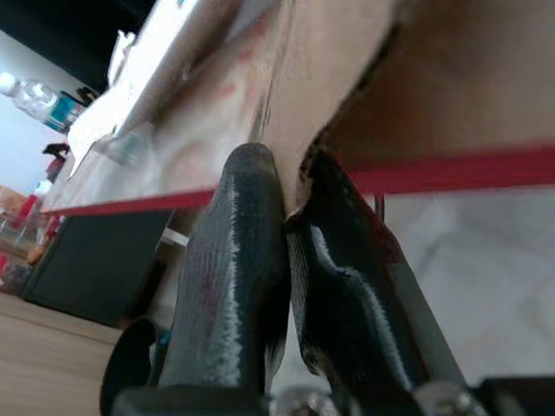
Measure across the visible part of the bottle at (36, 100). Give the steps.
True size ~ 5.1 cm
Edges: (29, 114), (45, 85)
Apparent size = sqrt((45 - 29)**2 + (114 - 85)**2) = 33 px
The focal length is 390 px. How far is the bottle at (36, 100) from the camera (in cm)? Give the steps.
Depth = focal length * true size / apparent size = 390 * 5.1 / 33 = 60.3 cm
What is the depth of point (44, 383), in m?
0.96
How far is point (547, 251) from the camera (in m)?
0.79
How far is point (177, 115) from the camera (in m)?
0.26
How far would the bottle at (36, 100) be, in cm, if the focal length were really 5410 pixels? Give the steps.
Depth = focal length * true size / apparent size = 5410 * 5.1 / 33 = 836.1 cm
